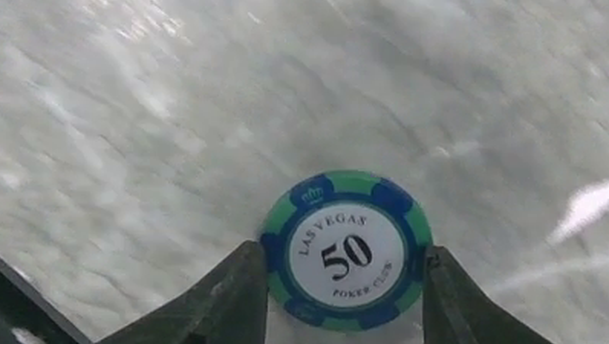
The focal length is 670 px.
Question: Which lies at a shorter distance from the camera: the surface at (x=588, y=335) or the surface at (x=525, y=28)?
a: the surface at (x=588, y=335)
b: the surface at (x=525, y=28)
Answer: b

Question: At what distance from the camera does the surface at (x=86, y=74) appear?
a: 3.7 inches
b: 5.6 inches
Answer: b

Question: Along the viewing direction, how far away is the surface at (x=8, y=121)?
a: 5.8 inches
b: 2.8 inches
c: 12.0 inches
Answer: a

